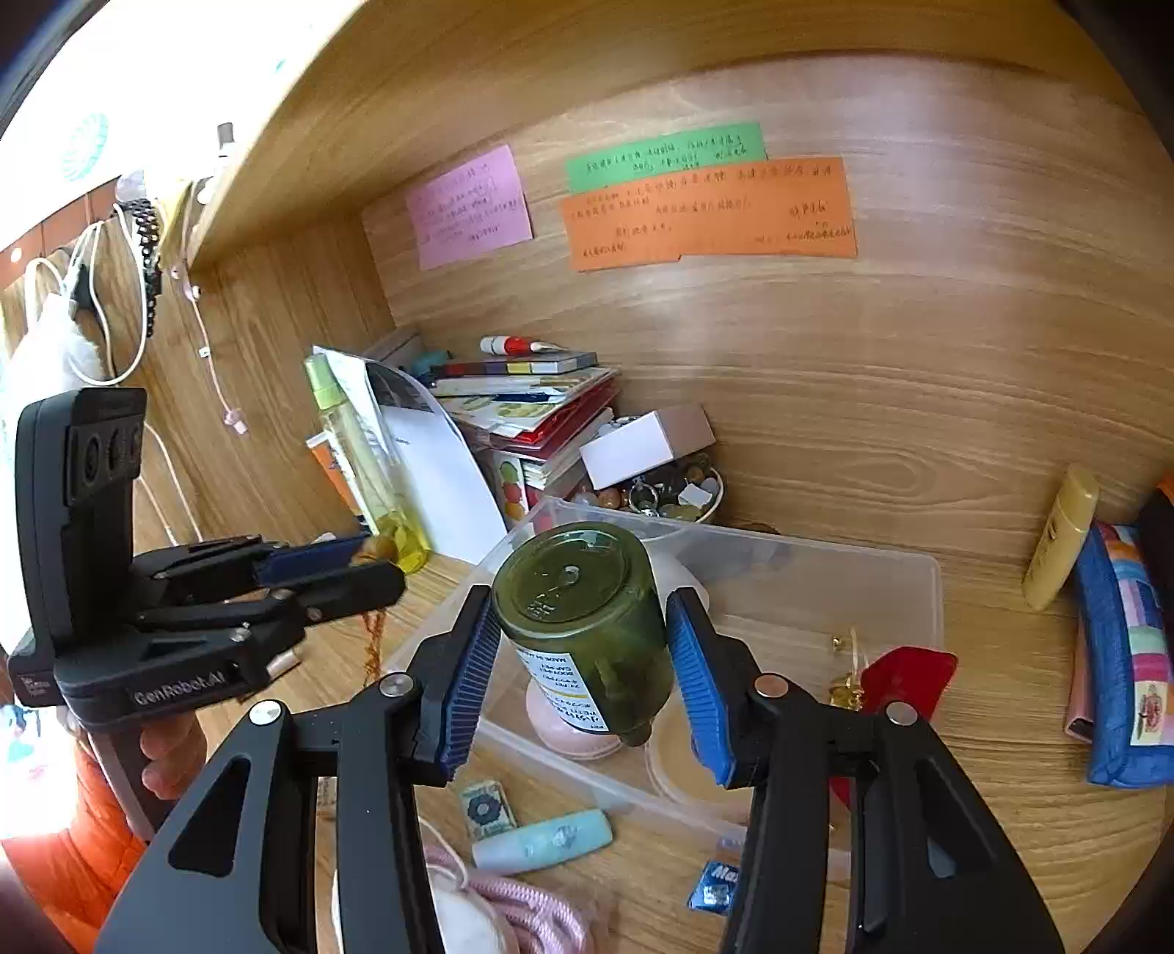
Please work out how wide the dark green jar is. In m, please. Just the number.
0.037
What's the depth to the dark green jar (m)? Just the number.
0.102
